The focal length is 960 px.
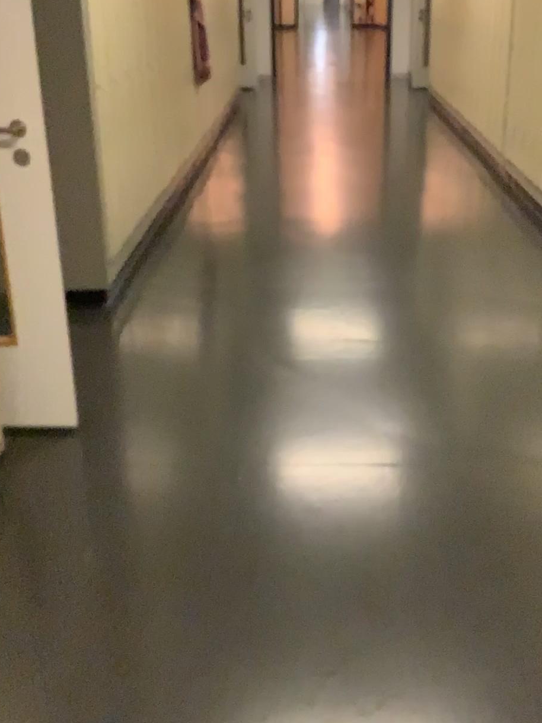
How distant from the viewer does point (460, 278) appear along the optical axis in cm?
468

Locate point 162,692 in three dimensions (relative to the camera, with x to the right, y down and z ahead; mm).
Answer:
(-227, 695, 2034)

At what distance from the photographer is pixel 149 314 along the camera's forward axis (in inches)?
168

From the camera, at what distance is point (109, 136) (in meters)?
4.41

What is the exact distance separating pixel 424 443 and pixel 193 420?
79 centimetres

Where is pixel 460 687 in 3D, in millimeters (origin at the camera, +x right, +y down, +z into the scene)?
(400, 688, 2018)

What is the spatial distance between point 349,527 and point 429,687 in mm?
652

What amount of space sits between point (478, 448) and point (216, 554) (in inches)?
38.4

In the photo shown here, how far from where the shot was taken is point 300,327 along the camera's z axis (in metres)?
4.09

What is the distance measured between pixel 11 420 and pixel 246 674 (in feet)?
4.39

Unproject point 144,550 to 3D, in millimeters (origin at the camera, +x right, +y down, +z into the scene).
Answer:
(-331, 496, 2541)

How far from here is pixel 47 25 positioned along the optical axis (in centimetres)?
366

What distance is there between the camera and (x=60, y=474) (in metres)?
2.93

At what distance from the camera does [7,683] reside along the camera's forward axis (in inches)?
81.5

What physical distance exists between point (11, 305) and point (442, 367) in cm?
161

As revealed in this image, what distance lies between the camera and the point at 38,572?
2.46 m

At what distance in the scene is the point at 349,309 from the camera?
4280 millimetres
